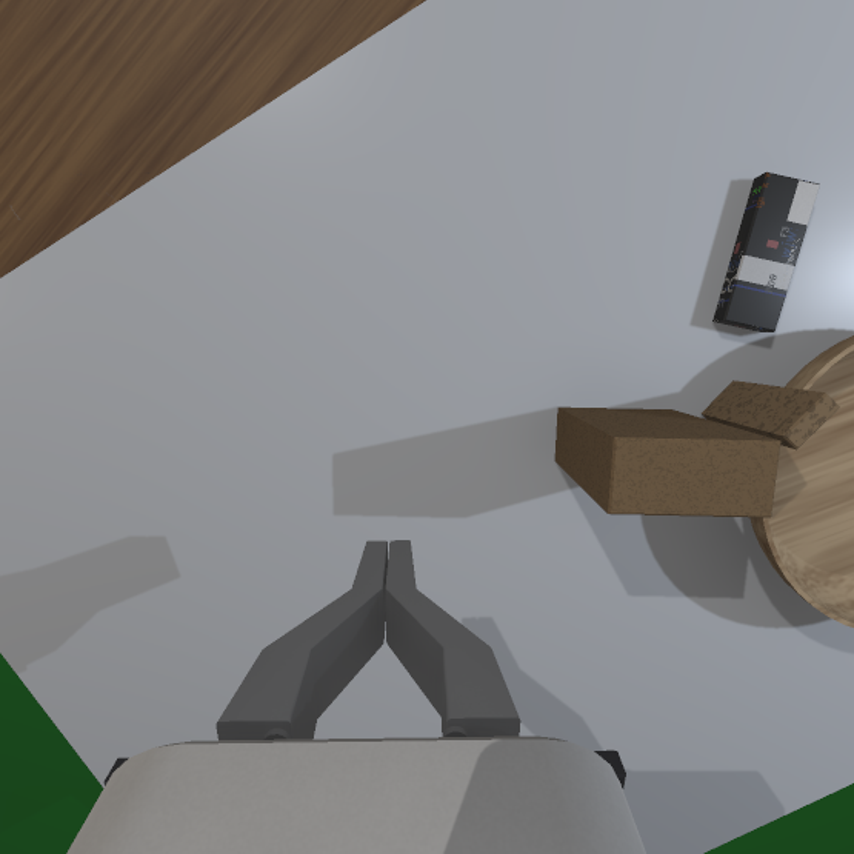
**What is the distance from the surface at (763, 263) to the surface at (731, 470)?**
about 11.3 centimetres

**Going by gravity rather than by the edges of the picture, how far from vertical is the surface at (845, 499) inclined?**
about 90 deg

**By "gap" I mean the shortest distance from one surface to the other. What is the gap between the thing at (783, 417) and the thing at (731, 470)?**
about 1.4 centimetres

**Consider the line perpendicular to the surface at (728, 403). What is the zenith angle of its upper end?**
about 90 deg

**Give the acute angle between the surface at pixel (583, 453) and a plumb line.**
about 0 deg

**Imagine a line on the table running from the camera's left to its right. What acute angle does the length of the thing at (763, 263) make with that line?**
about 78 deg

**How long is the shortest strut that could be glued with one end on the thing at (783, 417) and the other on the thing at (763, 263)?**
about 2.4 centimetres

